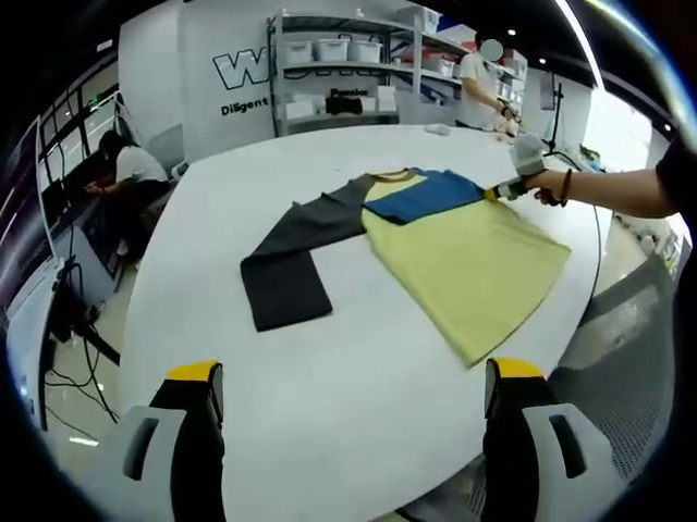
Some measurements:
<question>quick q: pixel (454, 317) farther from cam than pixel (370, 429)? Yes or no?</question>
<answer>Yes.</answer>
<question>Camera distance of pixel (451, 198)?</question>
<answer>434 millimetres.</answer>
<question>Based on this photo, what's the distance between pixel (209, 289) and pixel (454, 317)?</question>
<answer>307 millimetres.</answer>
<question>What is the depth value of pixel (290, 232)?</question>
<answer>345 millimetres.</answer>
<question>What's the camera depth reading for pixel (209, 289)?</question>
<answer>265 millimetres.</answer>
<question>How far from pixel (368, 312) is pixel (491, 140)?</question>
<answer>1441 millimetres.</answer>
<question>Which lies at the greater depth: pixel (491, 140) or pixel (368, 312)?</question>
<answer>Pixel (491, 140).</answer>
